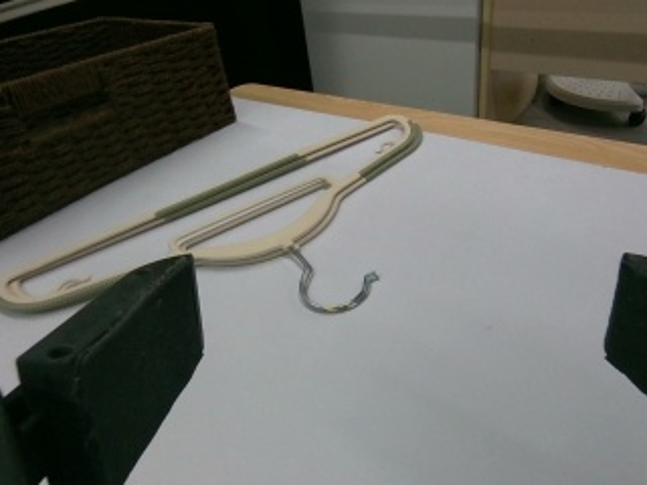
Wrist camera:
The distance from the camera to the surface at (x=395, y=27) is 1.504 m.
Between the surface at (x=508, y=73) and the surface at (x=290, y=233), the one closer to the camera is the surface at (x=290, y=233).
The range from the camera to the surface at (x=180, y=441) is 0.236 m.
Of the surface at (x=314, y=209) and the surface at (x=166, y=302), the more distant from the viewpoint is the surface at (x=314, y=209).
The surface at (x=227, y=160) sits 0.492 m from the camera.
The surface at (x=290, y=233) lies at a distance from the surface at (x=227, y=160) of about 0.179 m.
The distance of the surface at (x=508, y=73) from the surface at (x=314, y=209) is about 1.488 m.
A string stretched from the surface at (x=166, y=302) to the surface at (x=395, y=27) would measure 1.637 m.
